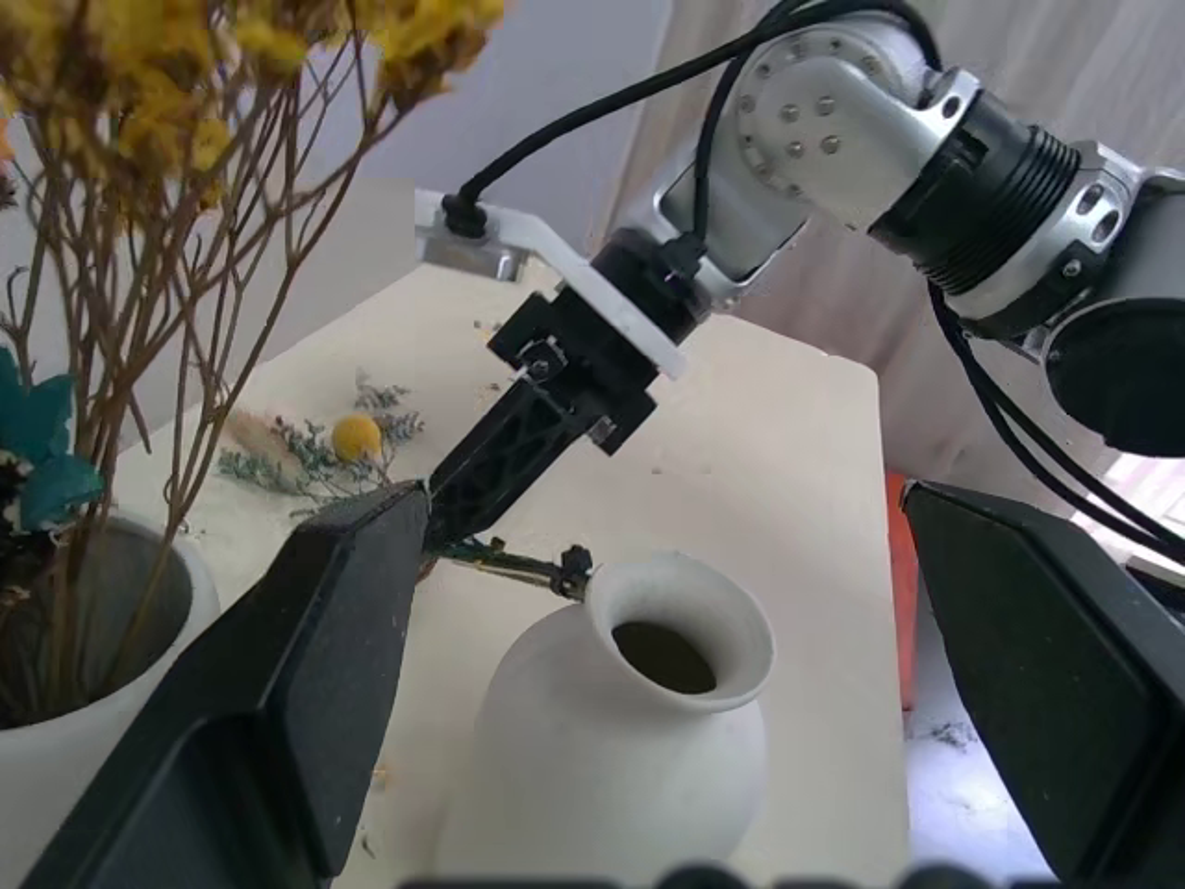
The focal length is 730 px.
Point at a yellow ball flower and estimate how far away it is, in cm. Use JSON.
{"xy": [356, 434], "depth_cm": 40.4}
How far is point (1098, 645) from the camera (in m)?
0.065
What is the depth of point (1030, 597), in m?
0.074
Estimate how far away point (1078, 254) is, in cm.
23.4
